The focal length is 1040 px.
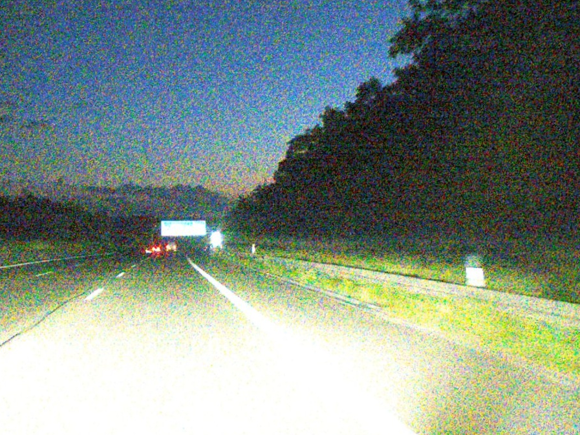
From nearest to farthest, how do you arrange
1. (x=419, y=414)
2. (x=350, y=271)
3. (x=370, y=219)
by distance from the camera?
(x=419, y=414) → (x=350, y=271) → (x=370, y=219)

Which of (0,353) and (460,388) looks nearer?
(460,388)

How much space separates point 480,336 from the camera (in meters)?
16.6

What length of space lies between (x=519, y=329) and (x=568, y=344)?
5.18ft

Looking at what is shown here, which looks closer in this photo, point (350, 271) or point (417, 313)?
point (417, 313)

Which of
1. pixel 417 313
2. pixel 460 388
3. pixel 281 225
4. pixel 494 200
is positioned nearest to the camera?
pixel 460 388

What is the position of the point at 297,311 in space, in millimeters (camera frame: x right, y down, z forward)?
(145, 1987, 23204)

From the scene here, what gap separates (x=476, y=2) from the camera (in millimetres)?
40357

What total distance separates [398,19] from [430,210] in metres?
37.9

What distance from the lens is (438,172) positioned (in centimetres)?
3231

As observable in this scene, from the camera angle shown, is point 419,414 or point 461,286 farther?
point 461,286

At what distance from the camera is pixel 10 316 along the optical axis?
2077 cm

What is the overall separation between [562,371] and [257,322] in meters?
7.89

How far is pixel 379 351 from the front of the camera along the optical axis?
15013mm

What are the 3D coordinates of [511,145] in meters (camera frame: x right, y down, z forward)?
(5.32, -1.64, 26.03)

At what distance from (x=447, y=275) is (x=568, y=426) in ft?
38.7

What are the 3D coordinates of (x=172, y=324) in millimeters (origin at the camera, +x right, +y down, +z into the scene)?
(-2148, 1885, 19084)

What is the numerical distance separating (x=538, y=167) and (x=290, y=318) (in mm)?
7108

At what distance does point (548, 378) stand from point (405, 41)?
56013 millimetres

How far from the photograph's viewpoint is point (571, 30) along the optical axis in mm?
27247

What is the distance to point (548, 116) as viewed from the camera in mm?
23688

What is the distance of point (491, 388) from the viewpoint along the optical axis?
11.5m

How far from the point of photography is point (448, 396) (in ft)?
35.5
